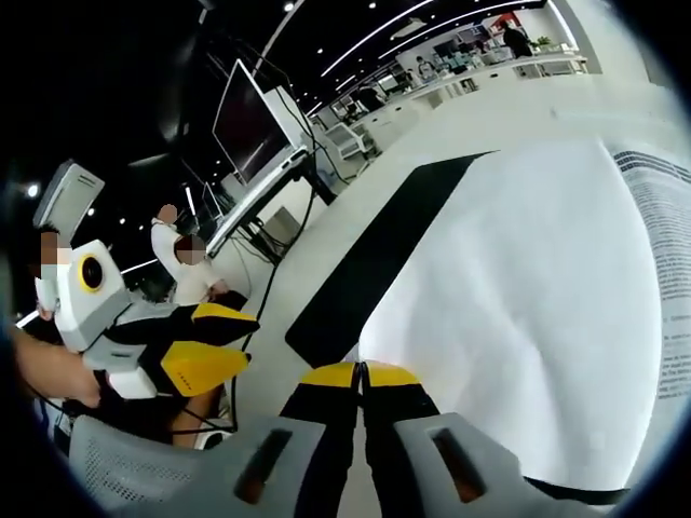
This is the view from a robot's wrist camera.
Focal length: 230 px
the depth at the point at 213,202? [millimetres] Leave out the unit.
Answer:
1119
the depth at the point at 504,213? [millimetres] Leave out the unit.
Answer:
156
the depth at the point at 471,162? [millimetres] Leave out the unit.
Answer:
250
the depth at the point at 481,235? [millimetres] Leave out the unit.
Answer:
157
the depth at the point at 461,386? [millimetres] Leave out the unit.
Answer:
93
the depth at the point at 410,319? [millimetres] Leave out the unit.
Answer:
143
